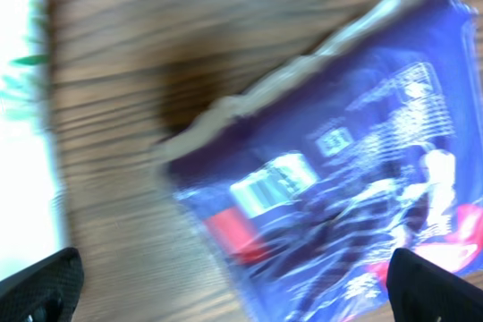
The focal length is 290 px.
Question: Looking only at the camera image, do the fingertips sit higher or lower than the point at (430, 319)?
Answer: Higher.

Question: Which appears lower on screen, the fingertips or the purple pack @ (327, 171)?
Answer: The fingertips.

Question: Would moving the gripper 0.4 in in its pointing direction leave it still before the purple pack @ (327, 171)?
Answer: Yes.

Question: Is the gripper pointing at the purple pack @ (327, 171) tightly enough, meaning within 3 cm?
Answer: No.

